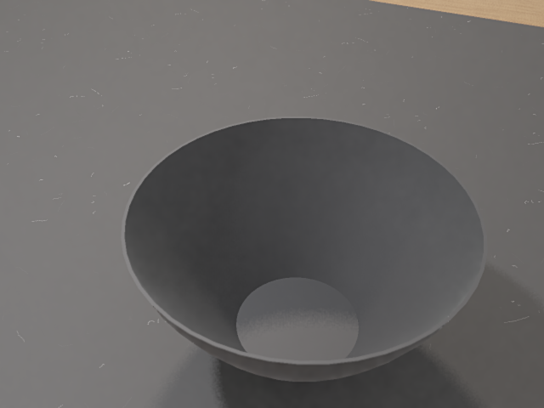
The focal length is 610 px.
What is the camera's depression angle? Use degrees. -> Around 40 deg.
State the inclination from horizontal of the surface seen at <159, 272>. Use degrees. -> Around 61 deg.
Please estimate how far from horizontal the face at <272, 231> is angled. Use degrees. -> Around 55 deg.
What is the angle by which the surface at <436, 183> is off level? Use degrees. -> Around 72 deg.
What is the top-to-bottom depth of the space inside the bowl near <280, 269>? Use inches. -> Around 2.8 inches.
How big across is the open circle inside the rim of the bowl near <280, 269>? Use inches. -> Around 5.6 inches.
